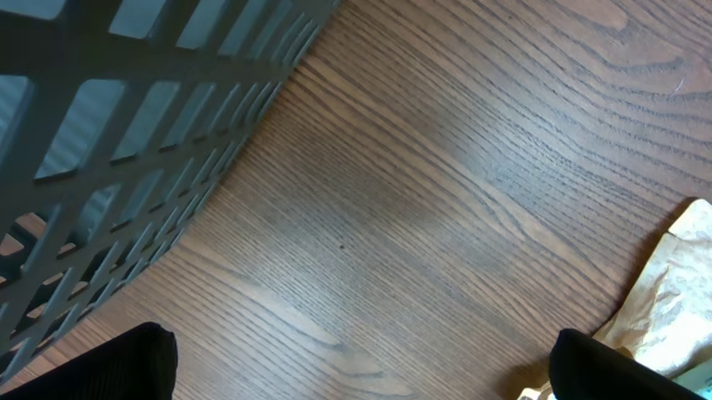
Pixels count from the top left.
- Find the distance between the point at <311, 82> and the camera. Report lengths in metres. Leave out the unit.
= 0.263
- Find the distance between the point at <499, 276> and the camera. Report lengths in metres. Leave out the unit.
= 0.272
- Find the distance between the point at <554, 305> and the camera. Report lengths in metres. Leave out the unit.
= 0.271
